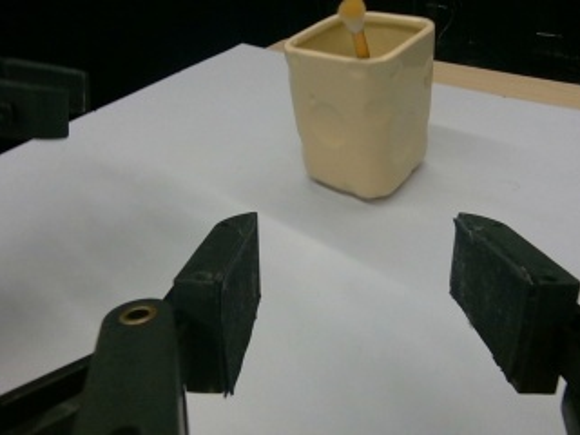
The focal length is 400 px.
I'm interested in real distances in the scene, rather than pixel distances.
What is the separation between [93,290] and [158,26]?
119.2 cm

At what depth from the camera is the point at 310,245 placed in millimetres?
273

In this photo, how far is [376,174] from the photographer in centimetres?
26.9

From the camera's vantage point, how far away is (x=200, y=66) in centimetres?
56.9

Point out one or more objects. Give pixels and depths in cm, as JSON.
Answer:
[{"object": "thin wooden stick", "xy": [354, 20], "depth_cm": 19.6}]

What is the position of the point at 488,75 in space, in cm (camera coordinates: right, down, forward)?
(24.5, -17.6, 46.4)

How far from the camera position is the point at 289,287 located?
249mm

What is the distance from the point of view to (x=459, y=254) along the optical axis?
9.1 centimetres

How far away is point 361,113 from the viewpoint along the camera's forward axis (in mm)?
241

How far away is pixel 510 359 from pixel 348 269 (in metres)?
0.180

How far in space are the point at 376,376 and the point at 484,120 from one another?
269mm

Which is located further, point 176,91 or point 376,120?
point 176,91

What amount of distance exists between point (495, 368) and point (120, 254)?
25.7cm

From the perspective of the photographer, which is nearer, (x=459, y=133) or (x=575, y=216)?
(x=575, y=216)

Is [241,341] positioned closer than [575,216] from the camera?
Yes

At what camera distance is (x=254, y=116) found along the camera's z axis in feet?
1.415

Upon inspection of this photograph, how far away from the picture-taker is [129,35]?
1180 mm

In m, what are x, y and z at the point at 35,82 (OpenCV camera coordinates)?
(-0.137, -0.073, 0.224)
